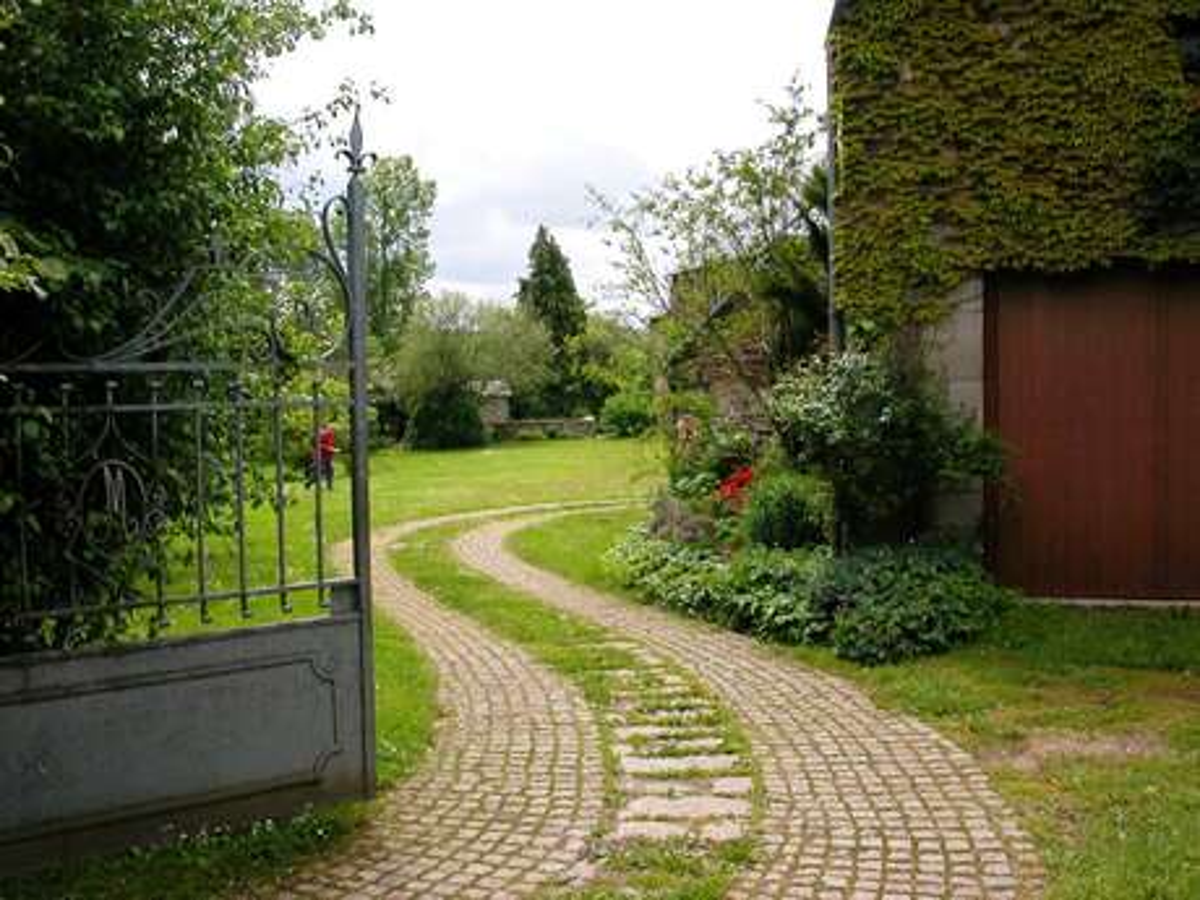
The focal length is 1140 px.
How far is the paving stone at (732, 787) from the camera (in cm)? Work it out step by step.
Edges: (711, 786), (753, 786)
Actual span ≈ 19.2 cm
Span in pixels = 753 - 711 = 42 px
Depth = focal length · actual span / span in pixels = 1140 · 19.2 / 42 = 521.1 cm
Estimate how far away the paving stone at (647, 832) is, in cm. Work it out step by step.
Edges: (615, 832), (690, 831)
Actual span ≈ 30.8 cm
Span in pixels = √((690 - 615)² + (832 - 831)²) = 75 px
Depth = focal length · actual span / span in pixels = 1140 · 30.8 / 75 = 468.2 cm
